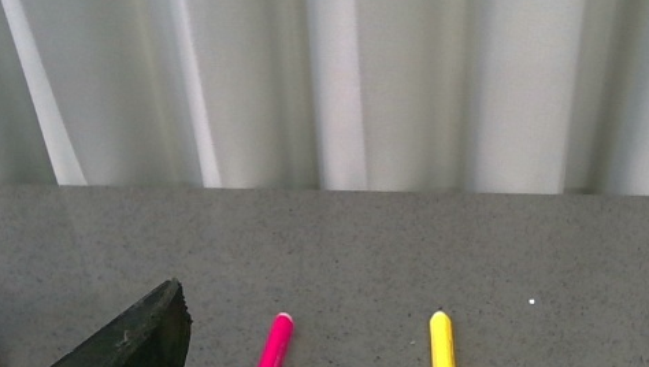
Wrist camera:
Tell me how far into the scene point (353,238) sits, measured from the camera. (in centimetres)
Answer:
About 57.5 cm.
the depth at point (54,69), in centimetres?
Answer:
About 61.4 cm.
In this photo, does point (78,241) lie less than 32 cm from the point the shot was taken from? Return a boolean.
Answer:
False
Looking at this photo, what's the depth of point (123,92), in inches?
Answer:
About 26.1 in.
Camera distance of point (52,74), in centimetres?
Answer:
About 61.7 cm.
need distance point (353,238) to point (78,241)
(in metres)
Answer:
About 0.267 m.
